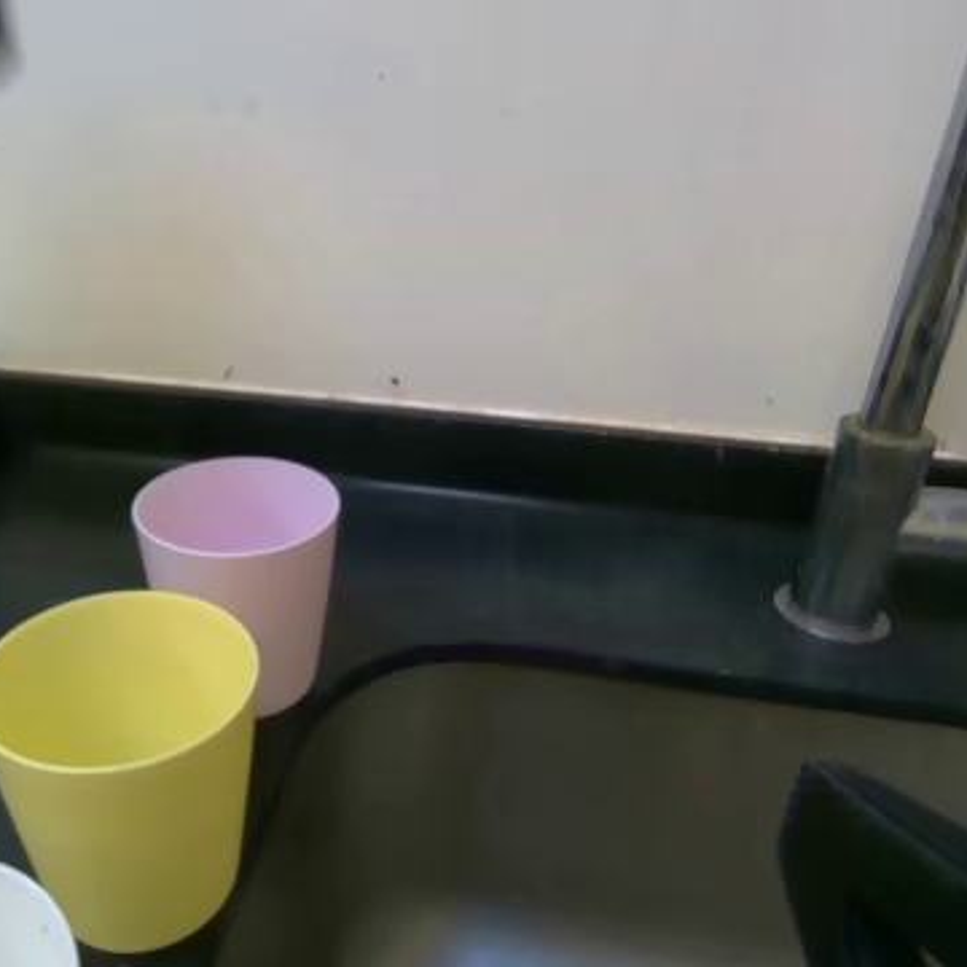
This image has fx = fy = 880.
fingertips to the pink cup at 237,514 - 25.7 cm
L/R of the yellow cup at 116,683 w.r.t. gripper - left
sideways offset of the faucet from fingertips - right: 20.7 cm
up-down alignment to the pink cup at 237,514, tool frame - down: 10.0 cm
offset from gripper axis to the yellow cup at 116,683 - left: 7.9 cm / down: 10.5 cm
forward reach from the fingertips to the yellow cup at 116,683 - 13.4 cm
